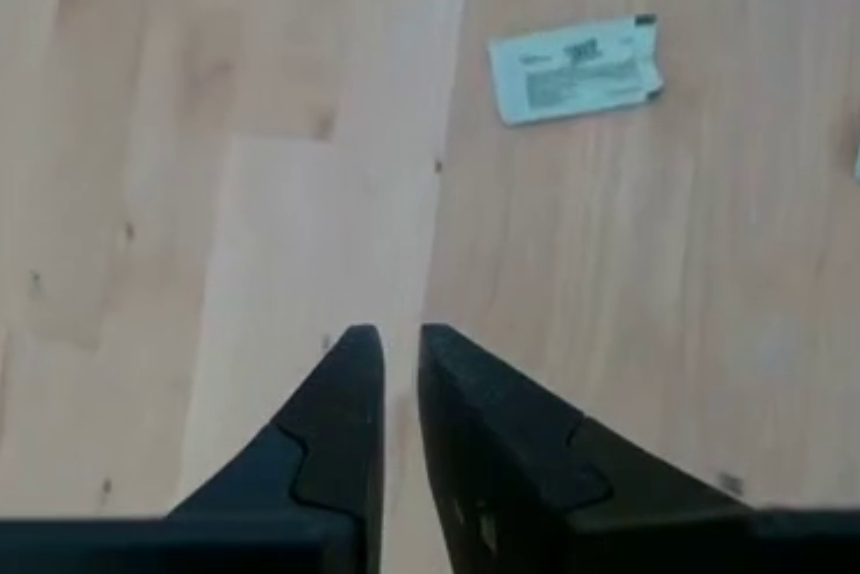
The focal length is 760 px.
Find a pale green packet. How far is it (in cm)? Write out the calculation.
Location: (577, 70)
Opposite edges: (493, 85), (653, 56)
Apparent size = sqrt((653 - 493)**2 + (85 - 56)**2) = 163 px
Real size ~ 6.1 cm
Depth = focal length * real size / apparent size = 760 * 6.1 / 163 = 28.4 cm
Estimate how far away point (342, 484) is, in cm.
6.2
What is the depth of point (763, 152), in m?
0.274
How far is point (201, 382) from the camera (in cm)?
32.1
